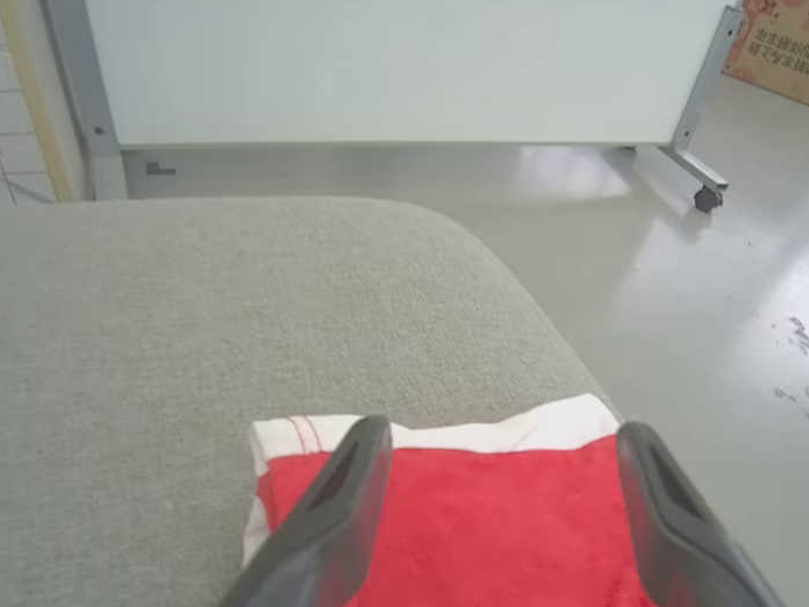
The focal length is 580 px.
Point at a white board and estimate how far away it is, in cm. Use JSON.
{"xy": [257, 55], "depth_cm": 83.1}
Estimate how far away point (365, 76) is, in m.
0.916
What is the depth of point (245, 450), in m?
0.231
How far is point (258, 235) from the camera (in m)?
0.339
